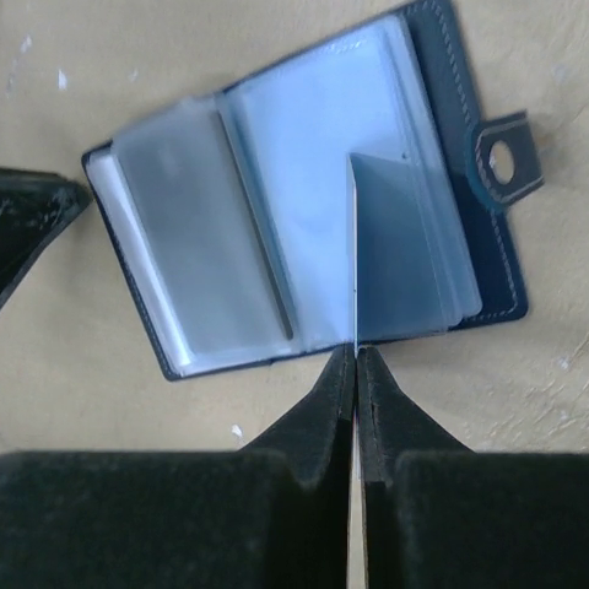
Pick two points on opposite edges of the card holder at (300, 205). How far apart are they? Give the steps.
Physical size ≈ 9.8 cm
Opposite edges: (272, 66), (382, 340)
Size in the image = sqrt((382 - 272)^2 + (340 - 66)^2) = 295 px
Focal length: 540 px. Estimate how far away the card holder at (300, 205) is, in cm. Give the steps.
Depth = focal length * physical size / size in the image = 540 * 9.8 / 295 = 17.9 cm
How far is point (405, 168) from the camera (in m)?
0.165
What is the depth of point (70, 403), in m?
0.279
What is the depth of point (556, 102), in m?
0.154
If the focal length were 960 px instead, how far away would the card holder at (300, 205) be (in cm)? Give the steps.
Depth = focal length * physical size / size in the image = 960 * 9.8 / 295 = 31.9 cm
